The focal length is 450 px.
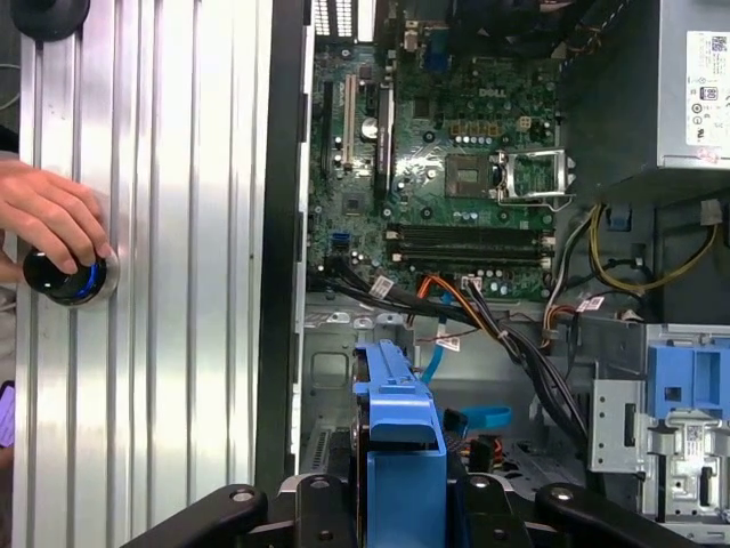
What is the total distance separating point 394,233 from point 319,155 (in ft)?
0.34

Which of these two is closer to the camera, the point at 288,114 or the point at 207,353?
the point at 288,114

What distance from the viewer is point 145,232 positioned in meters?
0.45

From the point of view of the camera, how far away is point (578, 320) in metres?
0.37

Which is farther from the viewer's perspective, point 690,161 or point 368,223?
point 368,223

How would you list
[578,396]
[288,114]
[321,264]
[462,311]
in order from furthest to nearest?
[321,264] > [462,311] > [578,396] > [288,114]

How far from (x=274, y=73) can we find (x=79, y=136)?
0.29 meters

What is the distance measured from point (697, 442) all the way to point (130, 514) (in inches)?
19.48

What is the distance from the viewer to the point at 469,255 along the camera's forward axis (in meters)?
0.43

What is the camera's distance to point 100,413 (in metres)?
0.45

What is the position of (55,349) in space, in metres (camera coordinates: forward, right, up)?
(0.448, -0.307, -0.071)

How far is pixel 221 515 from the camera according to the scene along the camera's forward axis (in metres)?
0.10

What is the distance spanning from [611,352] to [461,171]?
0.690 ft

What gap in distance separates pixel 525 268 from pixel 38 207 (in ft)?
1.44

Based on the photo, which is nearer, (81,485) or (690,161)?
(690,161)

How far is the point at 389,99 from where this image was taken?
0.37 m

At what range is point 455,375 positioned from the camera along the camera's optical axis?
452 millimetres

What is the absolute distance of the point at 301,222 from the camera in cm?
28.6

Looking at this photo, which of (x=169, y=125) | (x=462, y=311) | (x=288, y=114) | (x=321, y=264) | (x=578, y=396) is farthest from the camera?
(x=169, y=125)

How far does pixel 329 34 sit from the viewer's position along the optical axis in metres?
0.42

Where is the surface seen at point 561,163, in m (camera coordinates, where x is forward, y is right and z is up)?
(0.420, 0.186, 0.108)

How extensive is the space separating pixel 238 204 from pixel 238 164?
4.1cm

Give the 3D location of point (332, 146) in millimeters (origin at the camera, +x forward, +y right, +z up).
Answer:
(434, -28, 127)
